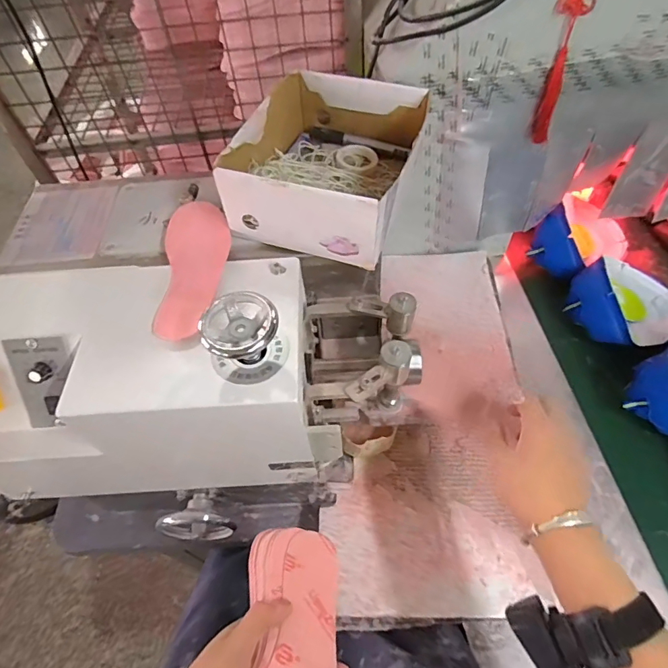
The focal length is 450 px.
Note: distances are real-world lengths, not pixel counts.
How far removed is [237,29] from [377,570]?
0.777 metres

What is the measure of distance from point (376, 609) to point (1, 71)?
3.058 ft

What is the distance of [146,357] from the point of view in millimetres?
418

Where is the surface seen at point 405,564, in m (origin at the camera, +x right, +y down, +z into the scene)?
(0.087, 0.278, 0.546)

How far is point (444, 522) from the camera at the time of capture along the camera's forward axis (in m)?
0.572

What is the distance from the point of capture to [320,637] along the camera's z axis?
0.398m

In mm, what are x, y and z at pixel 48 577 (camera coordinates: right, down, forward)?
(-767, 653, 1213)

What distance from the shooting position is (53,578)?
3.975 ft

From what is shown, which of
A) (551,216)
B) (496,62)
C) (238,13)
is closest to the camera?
(496,62)

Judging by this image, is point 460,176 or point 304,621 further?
point 460,176

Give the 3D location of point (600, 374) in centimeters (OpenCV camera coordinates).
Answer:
(42.6, 6.5, 72.1)

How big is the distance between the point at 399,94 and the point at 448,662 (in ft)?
2.133

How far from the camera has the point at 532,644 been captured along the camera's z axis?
35.4 centimetres

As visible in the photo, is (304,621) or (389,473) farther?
(389,473)

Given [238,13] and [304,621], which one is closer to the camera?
[304,621]

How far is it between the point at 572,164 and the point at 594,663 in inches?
26.21

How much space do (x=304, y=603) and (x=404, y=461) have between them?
10.05 inches

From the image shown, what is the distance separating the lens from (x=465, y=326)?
0.748m

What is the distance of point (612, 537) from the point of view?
0.558 metres

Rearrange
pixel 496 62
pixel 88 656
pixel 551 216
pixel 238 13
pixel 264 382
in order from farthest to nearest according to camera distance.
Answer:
pixel 88 656
pixel 551 216
pixel 238 13
pixel 496 62
pixel 264 382

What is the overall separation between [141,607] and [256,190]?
1.186 m

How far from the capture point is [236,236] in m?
0.514

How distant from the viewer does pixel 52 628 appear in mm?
1136
